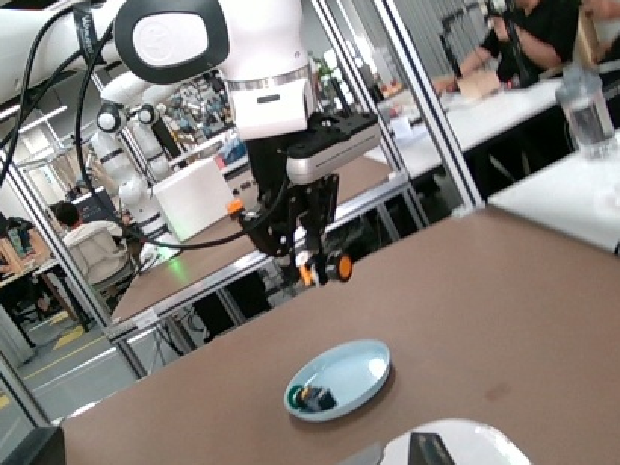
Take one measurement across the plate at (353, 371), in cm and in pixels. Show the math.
Actual span ≈ 18.5 cm
Edge pixels: (285, 408), (389, 356)
Apparent span = sqrt((389 - 285)^2 + (408 - 356)^2) = 116 px
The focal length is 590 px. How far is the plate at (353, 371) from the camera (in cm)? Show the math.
Distance = focal length * actual span / apparent span = 590 * 18.5 / 116 = 94.1 cm
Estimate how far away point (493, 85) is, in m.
2.625
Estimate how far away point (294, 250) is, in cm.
62.5
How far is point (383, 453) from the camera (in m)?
0.498
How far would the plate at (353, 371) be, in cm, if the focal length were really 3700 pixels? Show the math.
Distance = focal length * actual span / apparent span = 3700 * 18.5 / 116 = 590.1 cm
